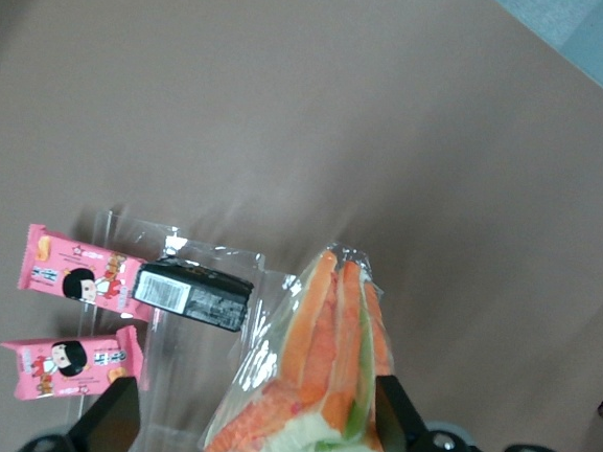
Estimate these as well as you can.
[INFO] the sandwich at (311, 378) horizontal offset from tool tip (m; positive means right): 0.020
